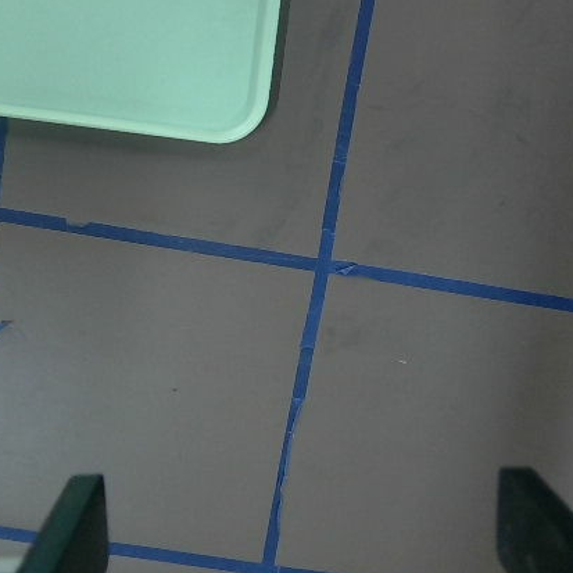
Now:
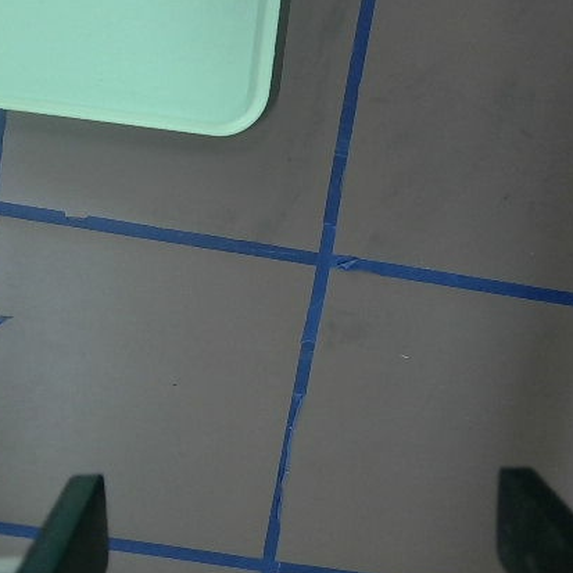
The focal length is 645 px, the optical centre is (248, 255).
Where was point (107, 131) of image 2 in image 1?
[108, 138]
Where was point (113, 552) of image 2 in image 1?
[113, 557]
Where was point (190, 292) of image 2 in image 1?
[190, 297]
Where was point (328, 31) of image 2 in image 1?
[326, 39]
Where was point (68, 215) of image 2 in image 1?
[70, 222]
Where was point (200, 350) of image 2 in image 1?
[200, 355]
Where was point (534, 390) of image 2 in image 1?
[531, 395]
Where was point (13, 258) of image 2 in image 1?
[14, 264]
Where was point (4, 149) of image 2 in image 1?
[6, 156]
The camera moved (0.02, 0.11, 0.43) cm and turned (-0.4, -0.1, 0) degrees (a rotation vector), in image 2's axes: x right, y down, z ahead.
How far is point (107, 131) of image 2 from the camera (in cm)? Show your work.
Same point in image 1: (108, 138)
Lens distortion: small
Without the rotation = (108, 138) rotated by (0.4, 0.1, 0) degrees = (109, 133)
Disparity in x = 109 - 107 = 2 px, too small to triangulate
Estimated depth ≈ 45.6 cm
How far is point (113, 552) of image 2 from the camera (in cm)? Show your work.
Same point in image 1: (113, 557)
Lens distortion: small
Without the rotation = (113, 557) rotated by (0.4, 0.1, 0) degrees = (115, 551)
Disparity in x = 115 - 113 = 2 px, too small to triangulate
Estimated depth ≈ 48.8 cm
